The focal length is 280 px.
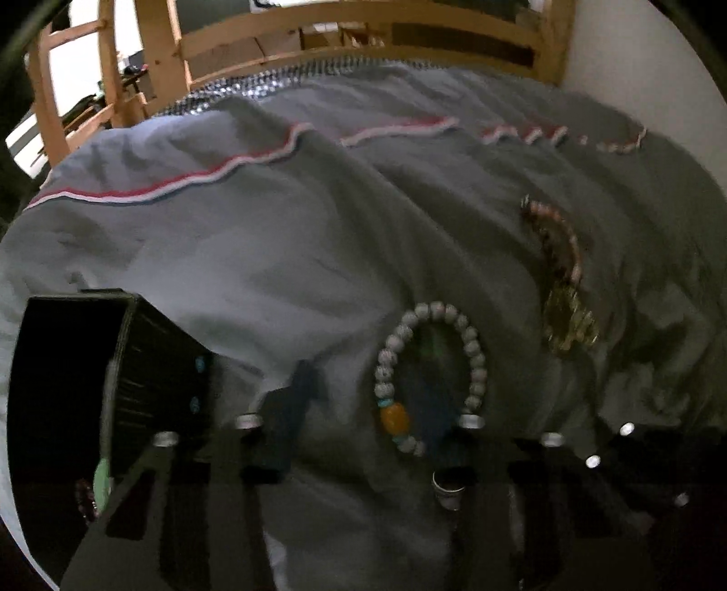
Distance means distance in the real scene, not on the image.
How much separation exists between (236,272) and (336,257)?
0.195 ft

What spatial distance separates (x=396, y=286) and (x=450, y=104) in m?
0.279

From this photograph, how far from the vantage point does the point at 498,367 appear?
0.430 ft

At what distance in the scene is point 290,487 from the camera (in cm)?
9.6

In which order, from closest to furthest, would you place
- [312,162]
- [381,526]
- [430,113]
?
[381,526], [312,162], [430,113]

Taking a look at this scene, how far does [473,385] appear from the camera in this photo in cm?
12.7

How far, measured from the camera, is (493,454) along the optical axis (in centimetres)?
6.3

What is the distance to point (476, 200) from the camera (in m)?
0.166

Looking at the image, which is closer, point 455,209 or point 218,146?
point 455,209

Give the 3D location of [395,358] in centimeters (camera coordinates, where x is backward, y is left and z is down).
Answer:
(-12.6, -1.6, 2.5)

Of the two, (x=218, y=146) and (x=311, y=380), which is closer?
(x=311, y=380)

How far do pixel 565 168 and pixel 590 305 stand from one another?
6.08 inches

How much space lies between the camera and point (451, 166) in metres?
0.184

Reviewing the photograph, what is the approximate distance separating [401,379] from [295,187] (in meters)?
0.139

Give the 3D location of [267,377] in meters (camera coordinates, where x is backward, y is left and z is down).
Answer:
(-0.125, 0.045, 0.035)

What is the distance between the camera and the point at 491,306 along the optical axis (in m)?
0.138

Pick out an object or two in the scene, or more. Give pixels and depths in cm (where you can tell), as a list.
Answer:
- amber bead (395,418): 11.5 cm
- white wall (636,68)
- black jewelry box (68,390)

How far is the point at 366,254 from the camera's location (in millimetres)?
149
